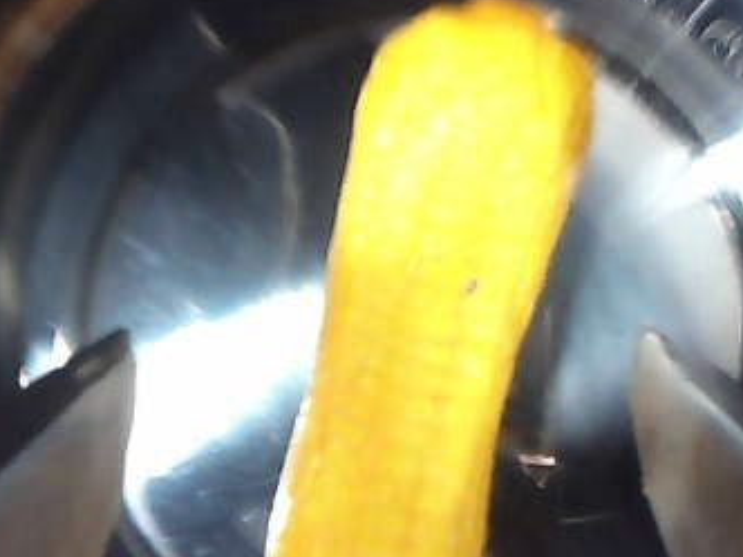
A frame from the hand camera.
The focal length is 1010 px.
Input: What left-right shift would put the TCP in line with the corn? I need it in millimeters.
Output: right by 7
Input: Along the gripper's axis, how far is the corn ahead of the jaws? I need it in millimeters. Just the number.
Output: 15
